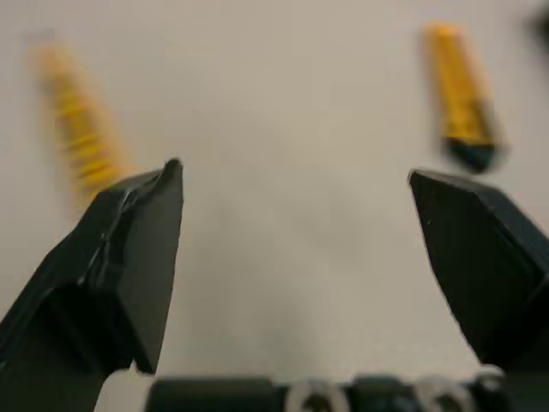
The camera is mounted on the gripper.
Question: Does the surface at (63,133) fall at a range of less than 10 cm from the camera?
Options: Yes | No
Answer: No

Question: Camera distance of the surface at (491,146)?
Options: 14.7 cm | 21.1 cm | 30.4 cm
Answer: 21.1 cm

Question: How far off is the surface at (487,118) from whoever took this picture?
Options: 22.3 cm | 51.3 cm | 33.8 cm | 77.7 cm
Answer: 22.3 cm

Question: I need to know which of the surface at (484,96) and the surface at (450,134) is farther from the camera.
Options: the surface at (450,134) | the surface at (484,96)
Answer: the surface at (484,96)

Question: how far the surface at (450,134) from the surface at (441,258)
Options: 31.7 cm | 62.5 cm | 16.0 cm
Answer: 16.0 cm

Question: farther from camera: the surface at (441,258) than the surface at (75,334)?
Options: No | Yes
Answer: Yes

Question: How much distance lies between the surface at (487,118) and the surface at (75,334), point to point?
Options: 25.6 cm | 7.3 cm | 13.7 cm | 3.9 cm
Answer: 25.6 cm

Question: Using depth, how far is the surface at (63,133) from the surface at (484,96)?
Options: 115.6 cm | 57.3 cm | 28.4 cm
Answer: 28.4 cm

